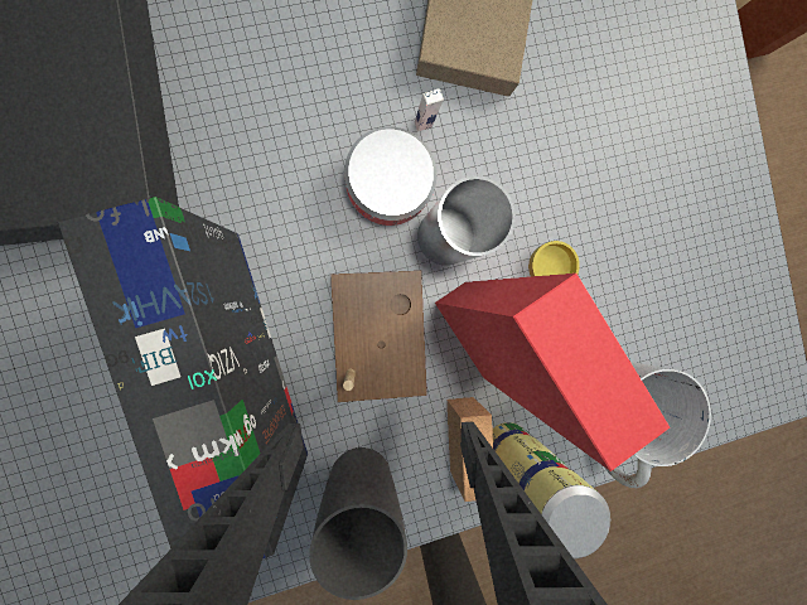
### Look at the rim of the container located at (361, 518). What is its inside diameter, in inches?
2.6 inches.

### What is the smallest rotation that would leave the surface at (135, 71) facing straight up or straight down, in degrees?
89 degrees.

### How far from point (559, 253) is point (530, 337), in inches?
9.5 inches.

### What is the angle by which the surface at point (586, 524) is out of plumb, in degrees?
90 degrees.

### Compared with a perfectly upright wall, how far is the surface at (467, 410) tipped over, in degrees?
0 degrees.

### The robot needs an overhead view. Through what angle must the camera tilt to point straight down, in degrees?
6 degrees.

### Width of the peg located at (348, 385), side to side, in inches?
0.3 inches.

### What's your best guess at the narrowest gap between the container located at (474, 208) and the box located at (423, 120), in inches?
3.1 inches.

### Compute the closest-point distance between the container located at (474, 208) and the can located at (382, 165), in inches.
0.2 inches.

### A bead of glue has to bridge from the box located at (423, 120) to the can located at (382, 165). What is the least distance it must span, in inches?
0.7 inches.

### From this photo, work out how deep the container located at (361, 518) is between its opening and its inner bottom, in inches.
4.0 inches.

